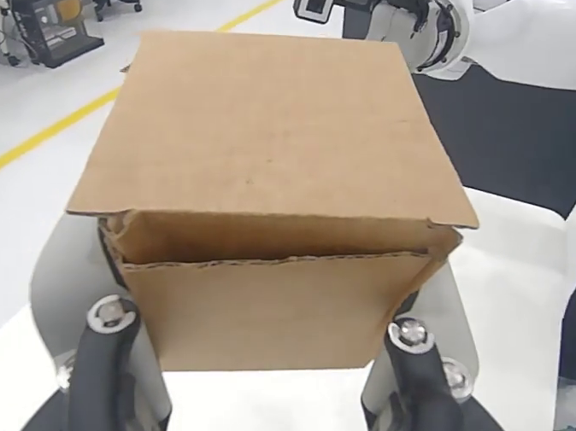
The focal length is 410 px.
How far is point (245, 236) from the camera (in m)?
0.087
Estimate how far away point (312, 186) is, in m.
0.088
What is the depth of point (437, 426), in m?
0.072
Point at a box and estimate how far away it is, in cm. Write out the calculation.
Pixel: (272, 208)
Edge pixels: (70, 200), (468, 200)
Size in the image = 468 - 70 = 398 px
Physical size ≈ 8.4 cm
Depth = focal length * physical size / size in the image = 410 * 8.4 / 398 = 8.7 cm
